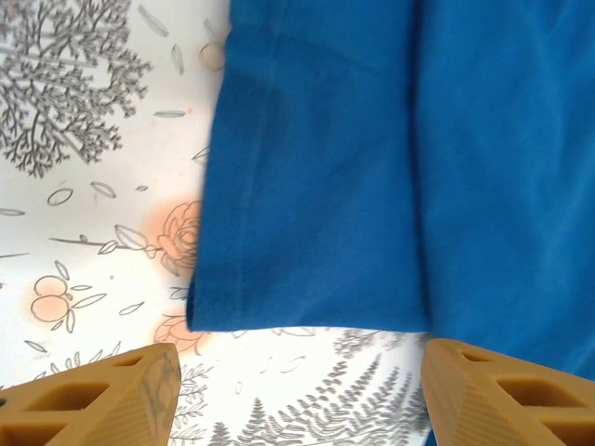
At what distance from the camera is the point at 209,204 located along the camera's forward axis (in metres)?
0.130

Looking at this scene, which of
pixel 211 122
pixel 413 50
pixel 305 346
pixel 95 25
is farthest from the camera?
pixel 305 346

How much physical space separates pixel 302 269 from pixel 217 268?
34 millimetres

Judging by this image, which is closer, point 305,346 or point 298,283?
point 298,283

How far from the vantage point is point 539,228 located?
172 mm

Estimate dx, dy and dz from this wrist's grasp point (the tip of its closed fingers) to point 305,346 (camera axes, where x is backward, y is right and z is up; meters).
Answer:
(-0.075, 0.004, -0.022)

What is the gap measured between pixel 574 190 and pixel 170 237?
0.192 m

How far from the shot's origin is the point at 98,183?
0.376 feet

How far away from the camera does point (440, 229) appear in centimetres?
16.4

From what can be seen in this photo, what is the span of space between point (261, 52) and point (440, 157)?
3.36 inches

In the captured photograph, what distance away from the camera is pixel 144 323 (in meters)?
0.134

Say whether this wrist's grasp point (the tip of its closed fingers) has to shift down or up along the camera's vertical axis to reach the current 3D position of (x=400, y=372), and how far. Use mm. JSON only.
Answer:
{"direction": "down", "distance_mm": 48}

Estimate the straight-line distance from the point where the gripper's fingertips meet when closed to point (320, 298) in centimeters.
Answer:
6.3

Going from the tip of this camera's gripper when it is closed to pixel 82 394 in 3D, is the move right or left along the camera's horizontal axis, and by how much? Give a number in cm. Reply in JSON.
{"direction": "left", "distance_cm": 4.4}

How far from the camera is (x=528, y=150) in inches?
6.56

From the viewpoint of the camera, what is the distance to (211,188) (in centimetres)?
12.9

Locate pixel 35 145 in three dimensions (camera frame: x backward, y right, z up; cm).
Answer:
(-10.5, -7.5, 2.3)

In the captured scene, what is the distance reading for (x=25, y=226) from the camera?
0.359 feet

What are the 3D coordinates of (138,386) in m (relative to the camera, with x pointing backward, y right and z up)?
(-0.071, -0.031, -0.032)

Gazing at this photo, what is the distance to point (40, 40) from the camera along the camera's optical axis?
0.099 metres

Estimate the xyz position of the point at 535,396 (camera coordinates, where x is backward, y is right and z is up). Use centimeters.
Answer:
(-7.1, 4.7, -3.4)

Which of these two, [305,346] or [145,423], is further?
[305,346]

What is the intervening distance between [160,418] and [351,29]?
135 millimetres

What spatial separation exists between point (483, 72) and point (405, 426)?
20.0 centimetres

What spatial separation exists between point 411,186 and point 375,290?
0.162ft

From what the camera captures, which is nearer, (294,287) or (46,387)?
(46,387)

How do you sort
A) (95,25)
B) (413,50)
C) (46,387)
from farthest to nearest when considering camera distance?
(413,50) > (95,25) > (46,387)
